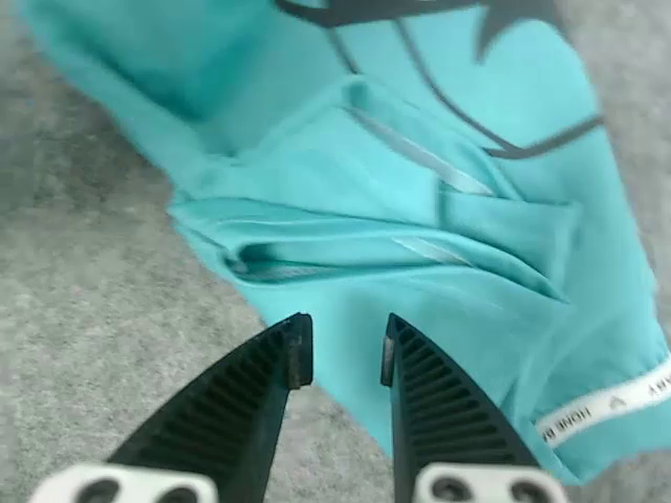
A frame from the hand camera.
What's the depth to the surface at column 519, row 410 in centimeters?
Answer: It's 16.5 cm away.
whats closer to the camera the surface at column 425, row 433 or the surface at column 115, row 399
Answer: Looks like the surface at column 425, row 433.
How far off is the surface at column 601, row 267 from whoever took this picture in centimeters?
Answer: Depth: 16.6 cm.
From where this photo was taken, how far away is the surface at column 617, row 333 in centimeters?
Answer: Estimated at 17.2 cm.
